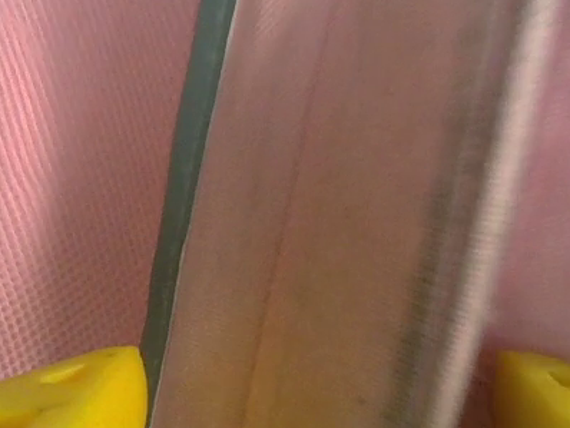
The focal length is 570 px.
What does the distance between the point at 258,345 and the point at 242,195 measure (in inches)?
1.03

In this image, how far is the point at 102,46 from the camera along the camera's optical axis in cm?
12.8

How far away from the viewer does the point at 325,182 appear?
0.301 ft

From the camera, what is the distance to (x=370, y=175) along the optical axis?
87mm

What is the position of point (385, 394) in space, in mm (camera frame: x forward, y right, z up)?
(85, 15, -26)

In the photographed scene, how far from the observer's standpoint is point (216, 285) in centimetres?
10.5

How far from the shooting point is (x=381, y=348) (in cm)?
8.5

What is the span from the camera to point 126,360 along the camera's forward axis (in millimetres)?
88

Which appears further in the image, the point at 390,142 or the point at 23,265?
the point at 23,265

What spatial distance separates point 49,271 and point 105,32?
0.185 ft

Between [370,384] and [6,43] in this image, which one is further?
[6,43]

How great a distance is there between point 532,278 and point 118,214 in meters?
0.087

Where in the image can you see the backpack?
[341, 140]

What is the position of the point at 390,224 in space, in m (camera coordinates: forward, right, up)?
(0.085, 0.016, -0.001)

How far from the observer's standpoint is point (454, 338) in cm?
7.9

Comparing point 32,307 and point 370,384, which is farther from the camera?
point 32,307

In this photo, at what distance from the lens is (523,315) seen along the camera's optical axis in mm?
87

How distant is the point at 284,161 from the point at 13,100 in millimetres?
78
